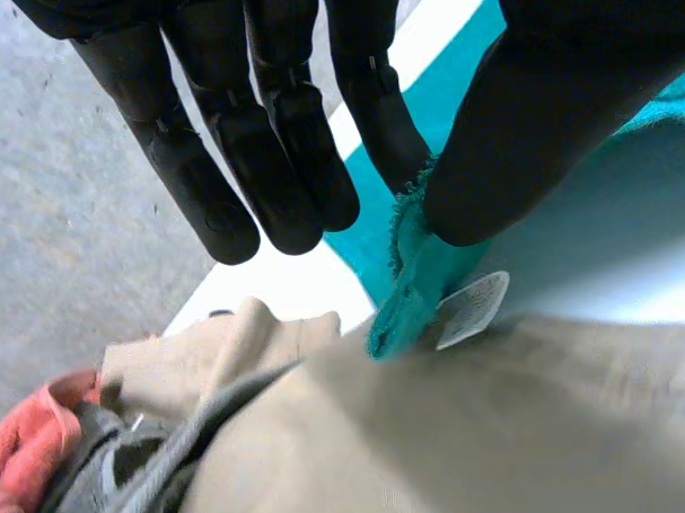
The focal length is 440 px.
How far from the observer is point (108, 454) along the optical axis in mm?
236

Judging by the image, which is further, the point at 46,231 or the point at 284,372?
the point at 46,231

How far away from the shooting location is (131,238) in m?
0.52

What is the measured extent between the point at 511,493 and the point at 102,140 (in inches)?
20.58

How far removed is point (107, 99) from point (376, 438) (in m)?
0.49

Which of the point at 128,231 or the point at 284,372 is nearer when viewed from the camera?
the point at 284,372

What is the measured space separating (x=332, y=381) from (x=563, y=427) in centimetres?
8.5

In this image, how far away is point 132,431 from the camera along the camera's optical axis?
274mm

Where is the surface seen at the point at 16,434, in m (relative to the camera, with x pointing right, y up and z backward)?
(-0.188, -0.103, -0.254)

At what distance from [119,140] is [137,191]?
5.9 centimetres

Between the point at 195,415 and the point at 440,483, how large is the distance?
0.10 m

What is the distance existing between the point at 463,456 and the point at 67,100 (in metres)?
0.52

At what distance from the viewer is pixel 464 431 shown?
0.14 metres

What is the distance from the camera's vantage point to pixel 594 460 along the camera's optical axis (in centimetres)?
12.7

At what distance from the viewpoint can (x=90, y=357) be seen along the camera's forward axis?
521mm

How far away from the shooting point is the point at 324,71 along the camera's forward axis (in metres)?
0.62

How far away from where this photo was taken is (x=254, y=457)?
0.16 metres

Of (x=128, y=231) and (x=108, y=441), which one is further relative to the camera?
(x=128, y=231)

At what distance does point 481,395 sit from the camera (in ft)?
0.50

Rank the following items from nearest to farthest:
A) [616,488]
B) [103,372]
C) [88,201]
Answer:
[616,488]
[103,372]
[88,201]

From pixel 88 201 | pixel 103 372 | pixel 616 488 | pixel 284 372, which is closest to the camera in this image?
pixel 616 488

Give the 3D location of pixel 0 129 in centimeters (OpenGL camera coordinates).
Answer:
(-34.4, 12.9, -44.5)

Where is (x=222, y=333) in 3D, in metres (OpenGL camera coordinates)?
(-0.081, -0.052, -0.301)
